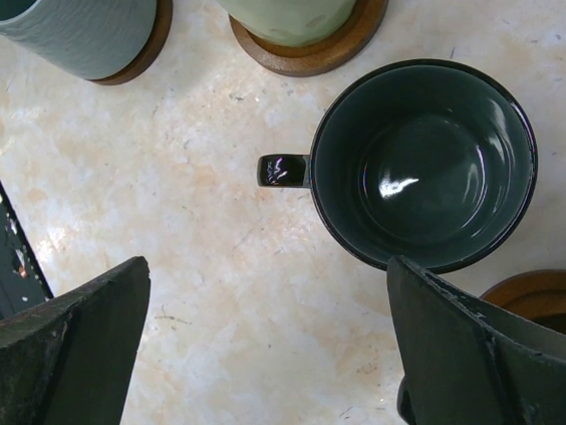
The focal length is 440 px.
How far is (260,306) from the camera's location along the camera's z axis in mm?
306

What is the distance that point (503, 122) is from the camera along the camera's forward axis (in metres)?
0.181

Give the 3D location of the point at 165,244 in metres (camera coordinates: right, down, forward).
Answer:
(-0.090, 0.024, 0.332)

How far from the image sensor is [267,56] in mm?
291

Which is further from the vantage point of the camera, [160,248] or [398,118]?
[160,248]

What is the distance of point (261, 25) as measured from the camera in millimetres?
242

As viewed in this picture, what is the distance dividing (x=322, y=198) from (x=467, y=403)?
0.379ft

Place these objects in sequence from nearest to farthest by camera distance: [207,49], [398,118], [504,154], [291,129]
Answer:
[504,154] → [398,118] → [291,129] → [207,49]

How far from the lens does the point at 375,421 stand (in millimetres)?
281

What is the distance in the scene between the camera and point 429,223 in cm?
25.8

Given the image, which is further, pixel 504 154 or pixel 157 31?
pixel 157 31

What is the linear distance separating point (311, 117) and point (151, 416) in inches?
10.18

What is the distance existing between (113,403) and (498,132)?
0.596 feet

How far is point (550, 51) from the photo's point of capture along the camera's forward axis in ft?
0.807

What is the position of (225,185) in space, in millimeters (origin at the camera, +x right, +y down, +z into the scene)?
(-42, -20, 314)

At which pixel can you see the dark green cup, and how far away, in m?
(423, 164), 0.256 m

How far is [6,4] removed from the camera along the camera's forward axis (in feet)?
0.933

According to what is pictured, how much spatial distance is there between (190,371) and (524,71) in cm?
30.0
